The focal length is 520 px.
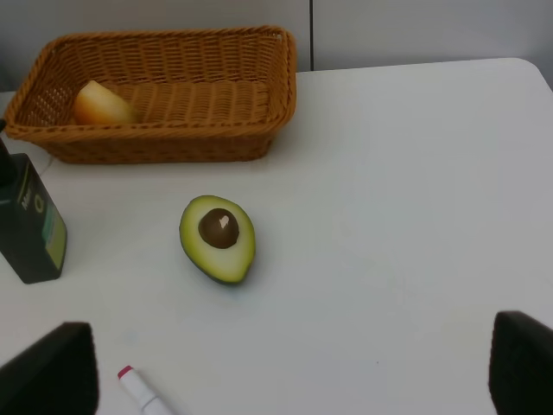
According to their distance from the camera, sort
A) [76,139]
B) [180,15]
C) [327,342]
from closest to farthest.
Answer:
[327,342]
[76,139]
[180,15]

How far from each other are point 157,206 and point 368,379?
270 millimetres

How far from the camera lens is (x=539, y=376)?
0.323ft

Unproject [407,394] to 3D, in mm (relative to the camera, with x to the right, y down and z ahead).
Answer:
(96, 133, 380)

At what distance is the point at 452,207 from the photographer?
19.76 inches

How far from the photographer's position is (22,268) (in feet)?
1.479

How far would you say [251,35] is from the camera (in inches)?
25.10

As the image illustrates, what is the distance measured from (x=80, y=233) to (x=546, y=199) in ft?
1.473

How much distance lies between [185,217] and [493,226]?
28.1cm

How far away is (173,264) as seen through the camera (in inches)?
18.80

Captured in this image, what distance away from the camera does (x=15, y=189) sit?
405 mm

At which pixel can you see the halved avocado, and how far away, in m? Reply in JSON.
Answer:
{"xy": [219, 238], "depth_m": 0.440}

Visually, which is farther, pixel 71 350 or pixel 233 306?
pixel 233 306

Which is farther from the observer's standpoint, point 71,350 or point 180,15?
point 180,15

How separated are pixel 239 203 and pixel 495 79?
360 millimetres

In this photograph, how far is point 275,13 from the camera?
2.145 ft

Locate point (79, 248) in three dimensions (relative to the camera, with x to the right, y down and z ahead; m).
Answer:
(-0.185, 0.036, 0.499)

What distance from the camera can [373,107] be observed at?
0.620 meters
